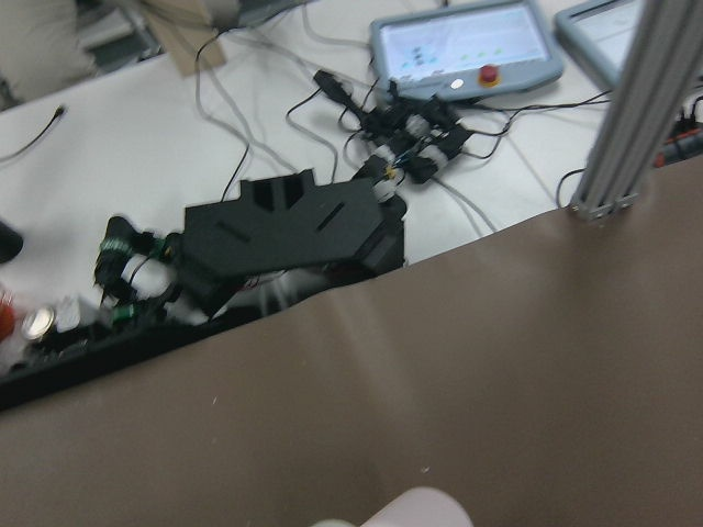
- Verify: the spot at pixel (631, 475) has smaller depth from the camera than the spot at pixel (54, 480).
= Yep
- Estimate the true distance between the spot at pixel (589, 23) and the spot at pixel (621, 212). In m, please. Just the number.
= 0.451
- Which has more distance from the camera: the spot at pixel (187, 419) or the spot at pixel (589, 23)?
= spot at pixel (589, 23)
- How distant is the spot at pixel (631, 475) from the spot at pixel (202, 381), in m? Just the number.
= 0.445
